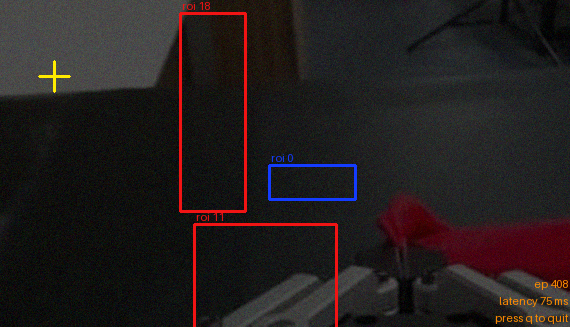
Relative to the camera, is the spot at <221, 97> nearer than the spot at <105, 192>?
No.
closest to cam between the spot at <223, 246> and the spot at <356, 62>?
The spot at <223, 246>.
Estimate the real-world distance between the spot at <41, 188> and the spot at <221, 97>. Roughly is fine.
~6 in.
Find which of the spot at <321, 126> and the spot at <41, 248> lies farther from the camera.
The spot at <321, 126>.
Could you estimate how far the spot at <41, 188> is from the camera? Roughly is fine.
~16 in.
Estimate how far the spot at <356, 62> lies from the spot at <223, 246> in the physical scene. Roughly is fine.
~82 in.
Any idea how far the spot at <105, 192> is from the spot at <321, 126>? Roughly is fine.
~6 in.
